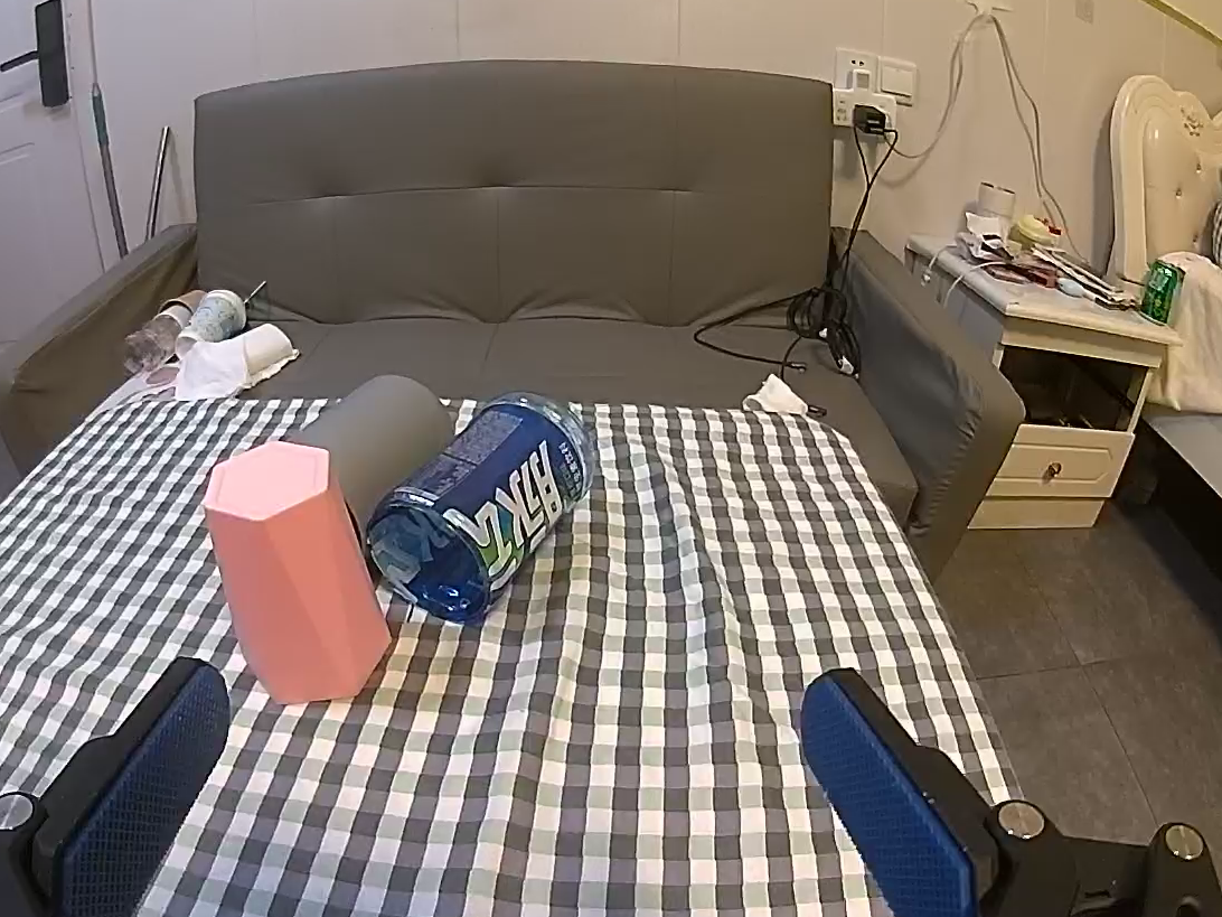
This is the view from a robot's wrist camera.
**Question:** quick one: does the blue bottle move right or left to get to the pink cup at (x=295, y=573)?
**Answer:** left

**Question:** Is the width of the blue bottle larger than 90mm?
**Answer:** nope

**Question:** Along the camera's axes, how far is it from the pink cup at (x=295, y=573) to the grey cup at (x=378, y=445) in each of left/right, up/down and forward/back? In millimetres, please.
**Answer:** 12 right, then 49 up, then 92 forward

